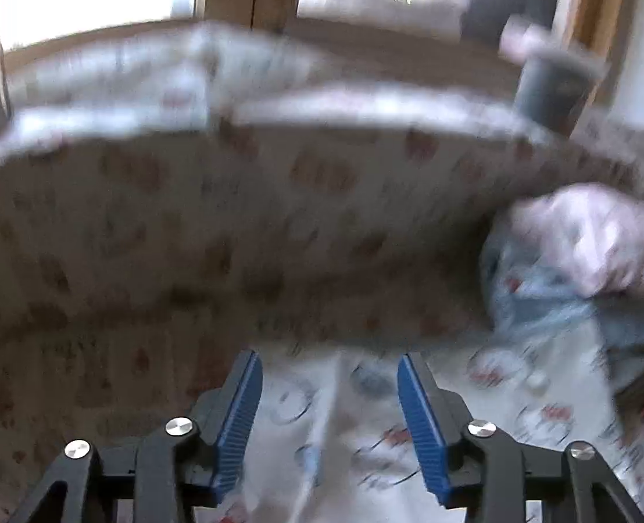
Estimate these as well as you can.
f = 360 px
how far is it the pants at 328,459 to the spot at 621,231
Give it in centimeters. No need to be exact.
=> ~29 centimeters
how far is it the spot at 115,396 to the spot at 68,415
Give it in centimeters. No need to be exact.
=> ~4 centimeters
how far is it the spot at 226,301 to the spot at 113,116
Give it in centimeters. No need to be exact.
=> ~16 centimeters
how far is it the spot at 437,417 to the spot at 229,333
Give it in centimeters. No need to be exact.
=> ~20 centimeters
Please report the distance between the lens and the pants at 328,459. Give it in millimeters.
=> ~174 millimeters
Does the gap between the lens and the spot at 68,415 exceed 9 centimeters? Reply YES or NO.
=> YES
